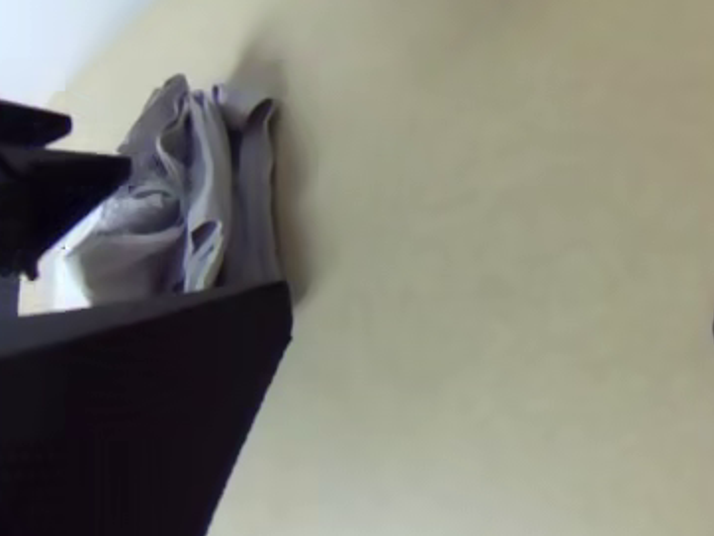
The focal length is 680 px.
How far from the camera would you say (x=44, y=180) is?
0.320m

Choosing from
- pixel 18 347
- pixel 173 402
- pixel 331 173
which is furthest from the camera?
pixel 331 173

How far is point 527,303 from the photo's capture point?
0.920ft

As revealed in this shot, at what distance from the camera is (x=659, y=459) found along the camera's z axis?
0.228 m

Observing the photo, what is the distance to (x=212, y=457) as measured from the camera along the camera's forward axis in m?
0.091

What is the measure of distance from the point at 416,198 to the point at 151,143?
0.672 ft

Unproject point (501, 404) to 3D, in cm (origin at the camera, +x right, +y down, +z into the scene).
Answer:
(5.9, 5.9, 28.3)

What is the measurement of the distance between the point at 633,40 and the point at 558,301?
0.115 m

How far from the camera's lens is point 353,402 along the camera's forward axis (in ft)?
1.144

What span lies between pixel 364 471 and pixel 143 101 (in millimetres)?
440

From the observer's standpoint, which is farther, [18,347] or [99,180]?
[99,180]

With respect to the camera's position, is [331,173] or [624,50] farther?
[331,173]

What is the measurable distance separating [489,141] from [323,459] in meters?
0.190

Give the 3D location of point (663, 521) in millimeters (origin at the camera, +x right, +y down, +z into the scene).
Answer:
(106, 99, 223)

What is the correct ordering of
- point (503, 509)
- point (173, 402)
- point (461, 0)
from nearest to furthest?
point (173, 402) → point (503, 509) → point (461, 0)

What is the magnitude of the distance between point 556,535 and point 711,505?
0.066 meters

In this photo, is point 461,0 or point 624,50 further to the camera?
point 461,0

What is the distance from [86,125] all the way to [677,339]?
709 millimetres

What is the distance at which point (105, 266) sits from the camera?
403mm

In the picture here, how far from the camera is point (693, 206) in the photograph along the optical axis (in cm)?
23.1

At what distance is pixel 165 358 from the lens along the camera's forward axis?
0.081 metres

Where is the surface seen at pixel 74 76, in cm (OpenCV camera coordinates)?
(-38.8, -23.3, 83.0)

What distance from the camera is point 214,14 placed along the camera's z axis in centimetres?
55.0
